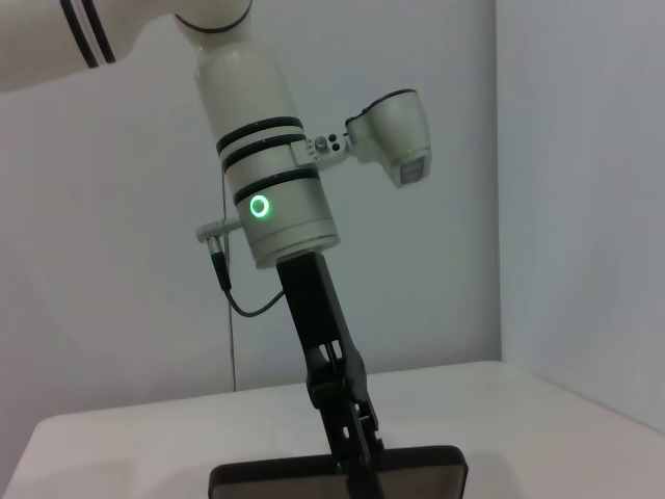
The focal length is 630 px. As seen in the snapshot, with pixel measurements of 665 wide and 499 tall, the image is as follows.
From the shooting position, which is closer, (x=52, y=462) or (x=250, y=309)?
(x=52, y=462)

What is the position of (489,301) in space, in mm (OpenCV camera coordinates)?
(213, 72, 895)

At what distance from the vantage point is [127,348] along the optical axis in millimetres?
772

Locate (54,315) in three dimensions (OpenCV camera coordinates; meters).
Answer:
(-0.335, 0.076, 0.746)

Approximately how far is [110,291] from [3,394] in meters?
0.168

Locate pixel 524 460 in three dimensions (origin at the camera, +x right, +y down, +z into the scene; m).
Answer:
(0.170, 0.193, 0.585)

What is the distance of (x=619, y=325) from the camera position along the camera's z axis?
683mm

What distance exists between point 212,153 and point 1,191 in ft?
0.777

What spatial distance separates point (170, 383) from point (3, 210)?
0.280 metres

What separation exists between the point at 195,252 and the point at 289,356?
7.19 inches

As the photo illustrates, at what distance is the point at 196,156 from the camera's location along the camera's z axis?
0.762 m

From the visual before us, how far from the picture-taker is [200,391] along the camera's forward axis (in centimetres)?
80.1

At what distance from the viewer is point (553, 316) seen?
0.783m

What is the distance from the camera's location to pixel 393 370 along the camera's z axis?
0.869 m

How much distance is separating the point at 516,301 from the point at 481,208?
0.136m

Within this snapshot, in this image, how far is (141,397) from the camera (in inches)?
30.88

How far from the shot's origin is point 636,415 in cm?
67.0

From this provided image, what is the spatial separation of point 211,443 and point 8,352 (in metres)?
0.281

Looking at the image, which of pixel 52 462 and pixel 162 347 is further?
pixel 162 347

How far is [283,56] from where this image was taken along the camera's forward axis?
0.770 metres
